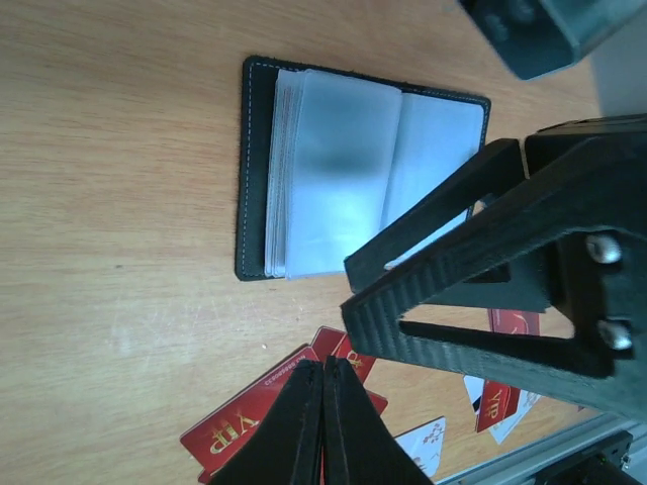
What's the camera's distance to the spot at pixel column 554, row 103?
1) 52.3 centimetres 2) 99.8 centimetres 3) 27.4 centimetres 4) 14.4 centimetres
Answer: 3) 27.4 centimetres
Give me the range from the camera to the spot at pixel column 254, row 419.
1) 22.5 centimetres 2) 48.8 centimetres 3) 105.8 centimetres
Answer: 1) 22.5 centimetres
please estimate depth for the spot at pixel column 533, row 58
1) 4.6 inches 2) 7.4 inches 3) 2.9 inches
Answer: 1) 4.6 inches
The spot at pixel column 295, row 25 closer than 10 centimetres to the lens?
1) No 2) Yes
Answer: 1) No
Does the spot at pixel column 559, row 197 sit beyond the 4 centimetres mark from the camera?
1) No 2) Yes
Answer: 2) Yes
